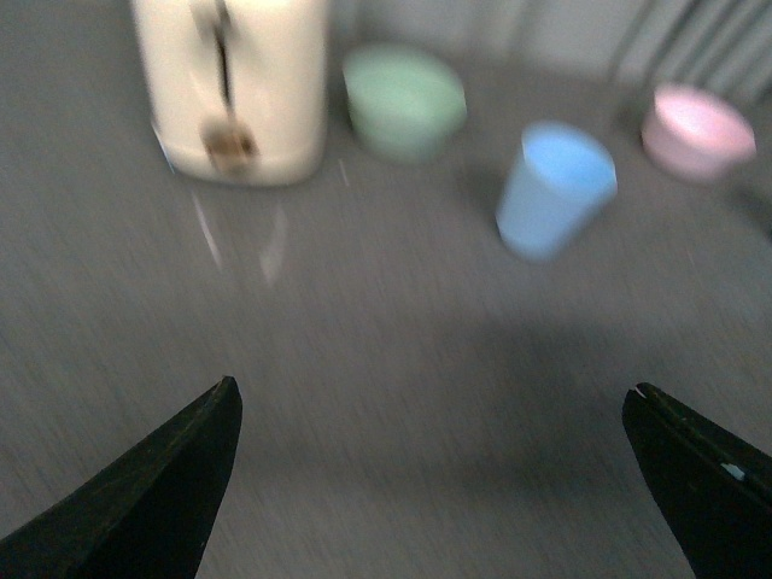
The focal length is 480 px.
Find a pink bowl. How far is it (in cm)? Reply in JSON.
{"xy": [690, 153], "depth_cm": 53.0}
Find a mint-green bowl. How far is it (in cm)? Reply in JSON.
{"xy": [405, 95], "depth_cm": 51.4}
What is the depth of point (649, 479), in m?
0.092
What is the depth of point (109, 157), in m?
0.391
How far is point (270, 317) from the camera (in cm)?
32.8
